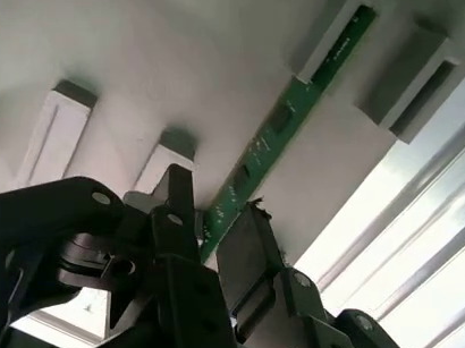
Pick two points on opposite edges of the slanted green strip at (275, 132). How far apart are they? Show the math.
Actual span ~ 10.6 cm
Edges: (204, 237), (362, 6)
Apparent span = sqrt((362 - 204)**2 + (237 - 6)**2) = 280 px
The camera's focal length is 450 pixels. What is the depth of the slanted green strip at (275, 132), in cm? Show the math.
Depth = focal length * actual span / apparent span = 450 * 10.6 / 280 = 17.0 cm
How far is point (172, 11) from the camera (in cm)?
16.8
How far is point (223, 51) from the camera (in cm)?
17.5
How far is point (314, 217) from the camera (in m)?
0.212
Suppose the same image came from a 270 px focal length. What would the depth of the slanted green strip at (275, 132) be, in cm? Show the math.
Depth = focal length * actual span / apparent span = 270 * 10.6 / 280 = 10.2 cm
